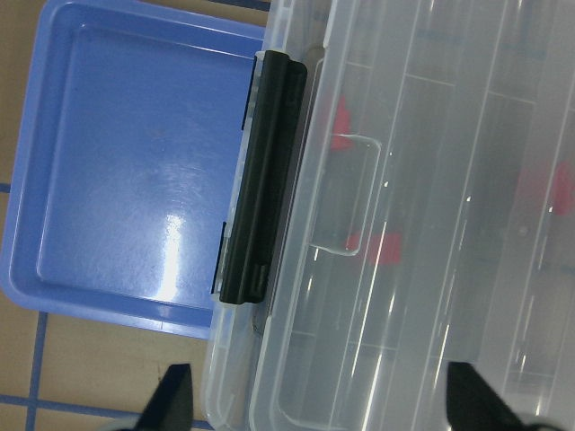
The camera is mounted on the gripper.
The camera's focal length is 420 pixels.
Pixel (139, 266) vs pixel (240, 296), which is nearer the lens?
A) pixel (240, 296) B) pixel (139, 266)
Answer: A)
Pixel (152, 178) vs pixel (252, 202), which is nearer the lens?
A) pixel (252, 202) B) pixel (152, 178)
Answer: A)
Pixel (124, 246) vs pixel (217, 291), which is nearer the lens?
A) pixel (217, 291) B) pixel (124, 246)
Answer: A)
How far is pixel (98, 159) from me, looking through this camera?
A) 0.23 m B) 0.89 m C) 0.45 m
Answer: C)
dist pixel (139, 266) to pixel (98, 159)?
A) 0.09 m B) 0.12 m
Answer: B)
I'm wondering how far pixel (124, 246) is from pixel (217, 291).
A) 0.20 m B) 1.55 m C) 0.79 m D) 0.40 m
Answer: A)
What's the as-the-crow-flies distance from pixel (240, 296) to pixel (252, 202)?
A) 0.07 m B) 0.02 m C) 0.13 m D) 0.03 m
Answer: A)
